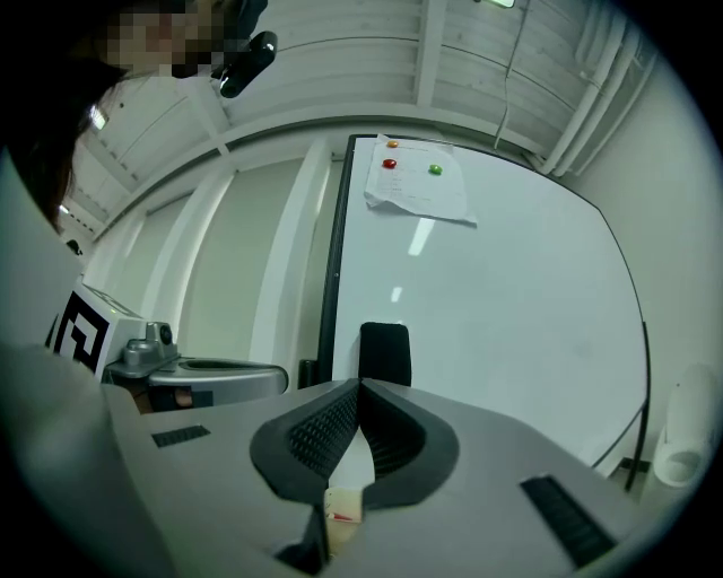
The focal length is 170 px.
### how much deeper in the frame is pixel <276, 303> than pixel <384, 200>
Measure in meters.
0.279m

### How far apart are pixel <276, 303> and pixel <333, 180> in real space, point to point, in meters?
0.956m

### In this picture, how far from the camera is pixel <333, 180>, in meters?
1.057m

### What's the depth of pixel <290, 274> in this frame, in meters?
0.631m

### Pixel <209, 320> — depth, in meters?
0.703m

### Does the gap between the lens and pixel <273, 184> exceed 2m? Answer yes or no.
No

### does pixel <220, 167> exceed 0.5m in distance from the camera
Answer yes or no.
Yes

